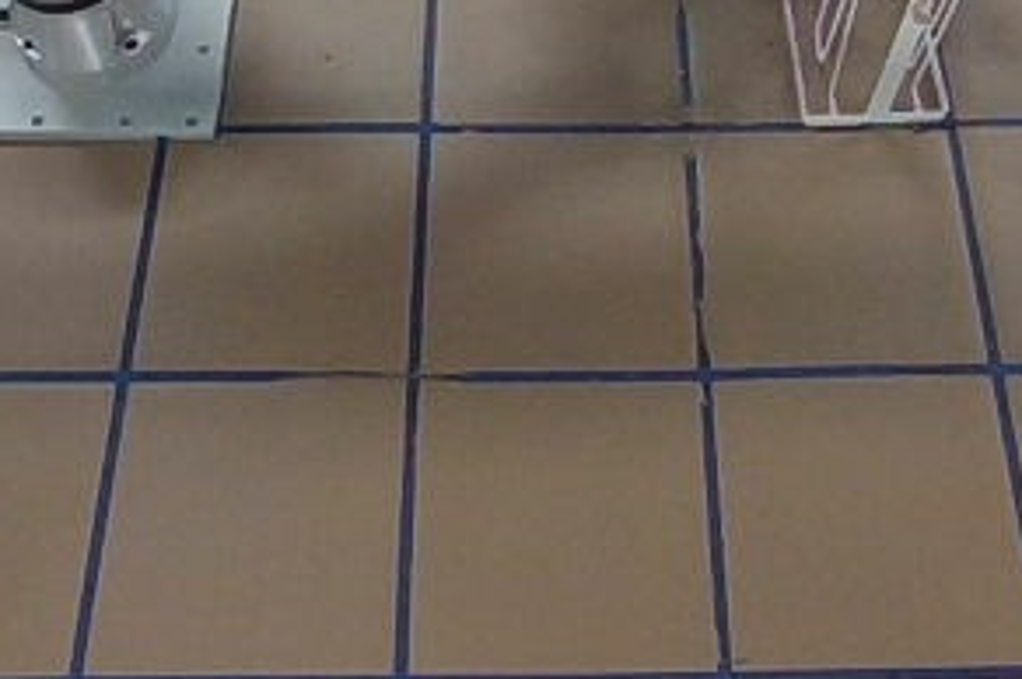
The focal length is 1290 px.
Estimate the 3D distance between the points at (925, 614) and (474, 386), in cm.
38.7
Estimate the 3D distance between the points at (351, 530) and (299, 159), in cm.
34.2
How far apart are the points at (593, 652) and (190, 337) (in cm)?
41.8
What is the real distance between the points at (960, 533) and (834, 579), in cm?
10.6
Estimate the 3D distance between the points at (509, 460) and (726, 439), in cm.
17.4
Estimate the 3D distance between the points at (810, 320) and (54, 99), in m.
0.707
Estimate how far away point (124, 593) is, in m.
0.978
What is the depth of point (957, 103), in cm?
118.2
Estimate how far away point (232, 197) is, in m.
1.147
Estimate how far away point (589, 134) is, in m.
1.178
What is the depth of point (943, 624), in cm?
95.9
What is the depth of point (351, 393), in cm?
105.5
